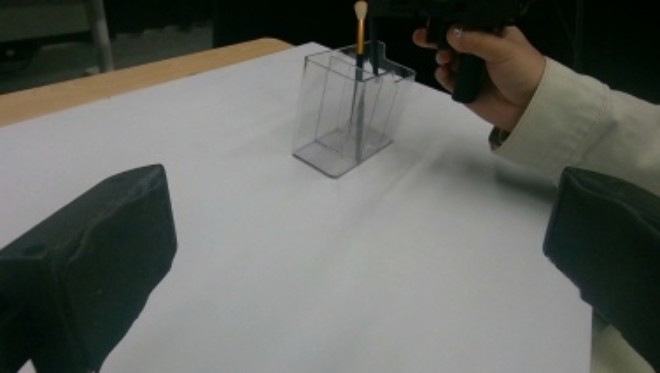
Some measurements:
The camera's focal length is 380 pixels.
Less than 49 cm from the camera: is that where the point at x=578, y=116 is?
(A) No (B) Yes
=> (B)
